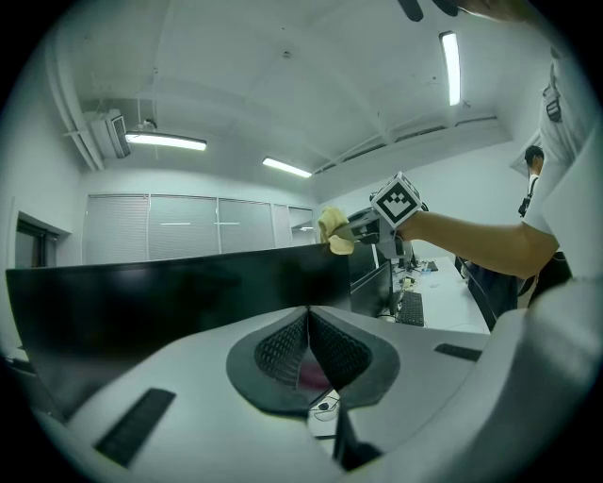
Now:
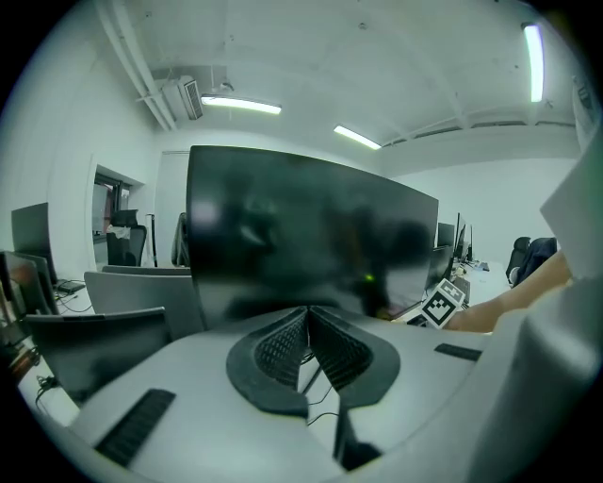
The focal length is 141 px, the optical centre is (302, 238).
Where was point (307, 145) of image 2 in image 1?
[238, 180]
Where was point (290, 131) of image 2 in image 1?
[219, 167]
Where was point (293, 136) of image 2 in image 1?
[222, 172]
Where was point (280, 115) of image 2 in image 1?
[206, 151]
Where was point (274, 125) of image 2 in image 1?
[202, 162]
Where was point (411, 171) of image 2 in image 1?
[343, 192]
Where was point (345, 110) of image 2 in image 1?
[273, 142]
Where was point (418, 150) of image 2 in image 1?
[347, 172]
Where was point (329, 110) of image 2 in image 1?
[258, 144]
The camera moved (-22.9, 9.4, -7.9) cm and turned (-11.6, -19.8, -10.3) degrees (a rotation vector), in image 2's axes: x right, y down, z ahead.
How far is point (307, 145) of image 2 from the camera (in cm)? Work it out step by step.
Match in image 1: (238, 180)
Lens distortion: too large to triangulate
Depth by eye ≈ 273.3 cm
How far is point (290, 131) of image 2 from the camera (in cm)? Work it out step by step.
Match in image 1: (219, 167)
Lens distortion: too large to triangulate
Depth by eye ≈ 253.9 cm
